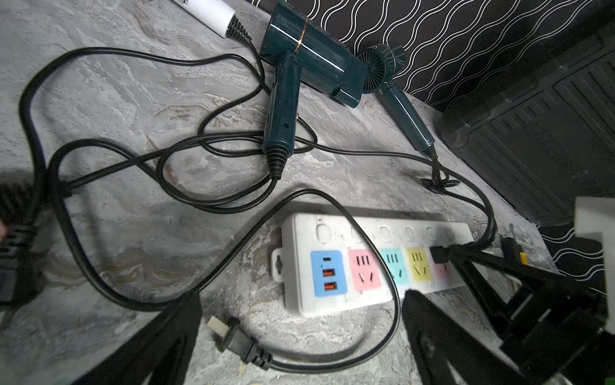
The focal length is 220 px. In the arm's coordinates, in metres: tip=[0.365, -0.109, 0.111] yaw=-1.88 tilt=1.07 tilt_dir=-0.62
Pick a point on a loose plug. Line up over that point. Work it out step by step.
Loose plug: pixel (233, 337)
Going straight down, the gripper lands at: (242, 308)
Offset right in the picture ≈ -0.011 m
Offset up in the picture ≈ -0.016 m
Picture right, in the arm's axes = (cos(yaw), sin(yaw)) = (cos(-1.88), sin(-1.88)) = (-0.304, -0.953)
Picture up, in the arm's axes = (-sin(yaw), cos(yaw)) = (0.953, -0.304)
Move = offset right * picture right + offset up * picture up = -0.011 * (-0.304, -0.953) + (-0.016) * (0.953, -0.304) = (-0.012, 0.015) m
Goal = tip + move = (0.365, -0.109) + (-0.012, 0.015) = (0.353, -0.094) m
Distance to move = sqrt((-0.012)^2 + 0.015^2) = 0.019 m
Already lined up (within 0.02 m)? 0.019 < 0.02, so yes
